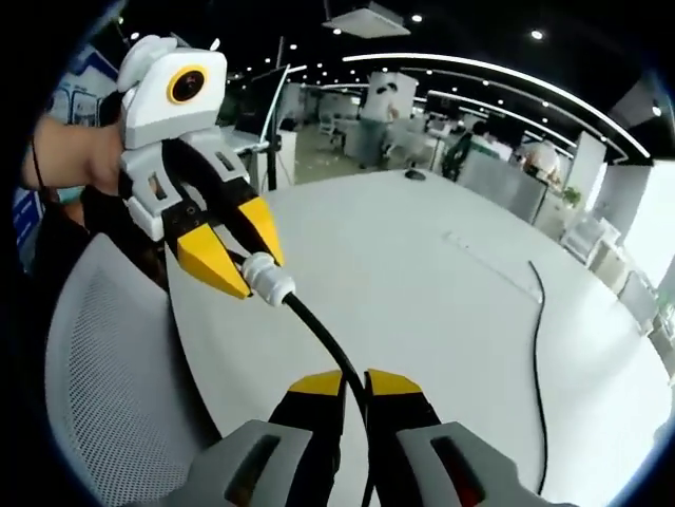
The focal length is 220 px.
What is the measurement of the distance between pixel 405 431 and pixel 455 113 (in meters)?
3.970

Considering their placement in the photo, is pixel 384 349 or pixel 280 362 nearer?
pixel 280 362

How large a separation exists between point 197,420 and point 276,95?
676 mm

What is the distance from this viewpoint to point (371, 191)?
70.4cm

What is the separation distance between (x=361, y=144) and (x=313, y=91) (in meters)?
2.565

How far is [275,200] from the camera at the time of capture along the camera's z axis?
0.580 m

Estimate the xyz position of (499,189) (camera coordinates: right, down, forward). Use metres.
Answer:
(0.743, -0.357, 0.864)

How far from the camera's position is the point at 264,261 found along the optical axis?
12.0 cm

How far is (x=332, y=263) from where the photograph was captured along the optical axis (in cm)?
39.7

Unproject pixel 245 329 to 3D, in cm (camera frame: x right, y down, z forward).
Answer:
(-13.7, 8.9, 26.7)

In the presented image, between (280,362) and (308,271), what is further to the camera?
(308,271)

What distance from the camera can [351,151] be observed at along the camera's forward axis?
148.02 inches

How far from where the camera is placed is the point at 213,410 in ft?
0.567

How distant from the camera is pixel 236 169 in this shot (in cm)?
14.0

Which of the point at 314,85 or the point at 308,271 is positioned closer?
the point at 308,271

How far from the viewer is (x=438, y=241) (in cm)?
50.5

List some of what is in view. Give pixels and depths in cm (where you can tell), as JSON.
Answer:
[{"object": "gland", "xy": [265, 278], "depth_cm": 11.5}, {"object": "cable", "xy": [316, 327]}]

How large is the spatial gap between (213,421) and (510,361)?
41.3 centimetres
